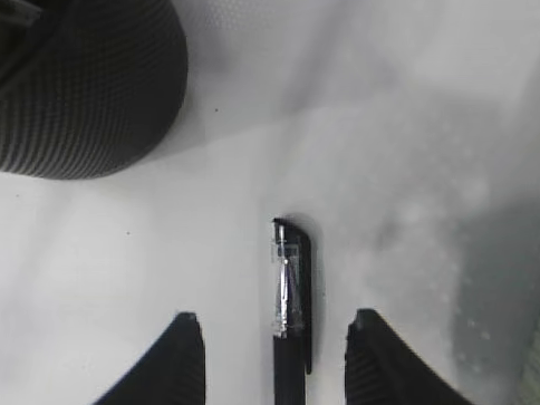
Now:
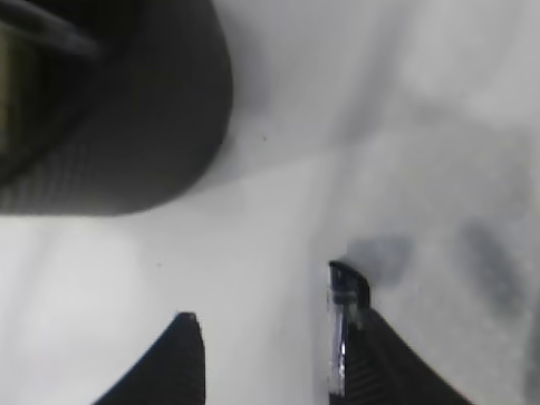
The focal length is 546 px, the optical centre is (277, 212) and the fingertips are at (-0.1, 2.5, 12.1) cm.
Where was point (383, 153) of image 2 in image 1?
[325, 122]
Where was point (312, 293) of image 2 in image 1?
[259, 245]
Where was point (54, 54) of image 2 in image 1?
[20, 30]
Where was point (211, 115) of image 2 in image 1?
[163, 82]
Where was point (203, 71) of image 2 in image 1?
[150, 39]
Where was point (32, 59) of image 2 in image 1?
[3, 37]
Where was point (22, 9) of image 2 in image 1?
out of view
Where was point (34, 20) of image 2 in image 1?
[3, 3]
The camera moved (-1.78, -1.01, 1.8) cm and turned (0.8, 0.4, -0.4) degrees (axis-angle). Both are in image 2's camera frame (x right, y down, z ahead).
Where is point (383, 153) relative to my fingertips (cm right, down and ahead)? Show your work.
Same point in image 1: (325, 122)
Lens distortion: small
Without the rotation = (325, 122) rotated by (-0.8, -0.4, 0.4) degrees = (322, 130)
Disparity in x = 322 − 383 = -61 px
Pixels from centre = 322 − 277 = 45 px
Depth = (focal length × move right − pixels from centre × move ahead) ÷ disparity = (546 × (-1.78) − 45 × 1.8) ÷ (-61) = (-971.88 − 81) ÷ (-61) = -1052.88 ÷ (-61) = 17.3 cm
Right of the camera = (x − centre x) × depth ÷ focal length = (383 − 277) × 17.3 ÷ 546 = 3.4 cm
Down from the camera = (y − centre y) × depth ÷ focal length = (153 − 212) × 17.3 ÷ 546 = -1.9 cm
Offset = (right, down, depth) − fingertips = (3.4, -1.9, 17.3) − (-0.1, 2.5, 12.1) = (3.5, -4.4, 5.2) cm
Would the fingertips close on that exact spot? no
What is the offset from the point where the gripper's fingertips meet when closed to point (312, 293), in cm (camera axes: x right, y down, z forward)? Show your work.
Same point in image 1: (259, 245)
Lens distortion: small
Without the rotation = (259, 245) rotated by (-0.8, -0.4, 0.4) degrees = (255, 253)
Disparity in x = 255 − 312 = -57 px
Pixels from centre = 255 − 277 = -22 px
Depth = (focal length × move right − pixels from centre × move ahead) ÷ disparity = (546 × (-1.78) − (-22) × 1.8) ÷ (-57) = (-971.88 − (-39.6)) ÷ (-57) = -932.28 ÷ (-57) = 16.4 cm
Right of the camera = (x − centre x) × depth ÷ focal length = (312 − 277) × 16.4 ÷ 546 = 1.1 cm
Down from the camera = (y − centre y) × depth ÷ focal length = (293 − 212) × 16.4 ÷ 546 = 2.4 cm
Offset = (right, down, depth) − fingertips = (1.1, 2.4, 16.4) − (-0.1, 2.5, 12.1) = (1.2, -0.1, 4.3) cm
Would the fingertips close on that exact spot? no
